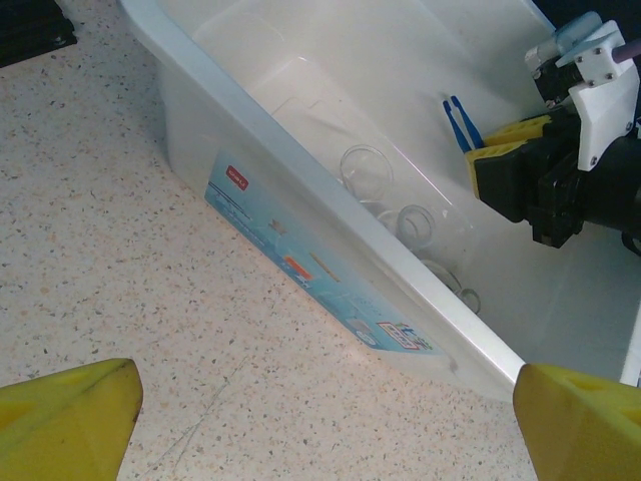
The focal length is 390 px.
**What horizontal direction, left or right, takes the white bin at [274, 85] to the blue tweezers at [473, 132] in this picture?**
Right.

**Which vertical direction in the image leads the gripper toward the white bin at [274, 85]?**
Up.

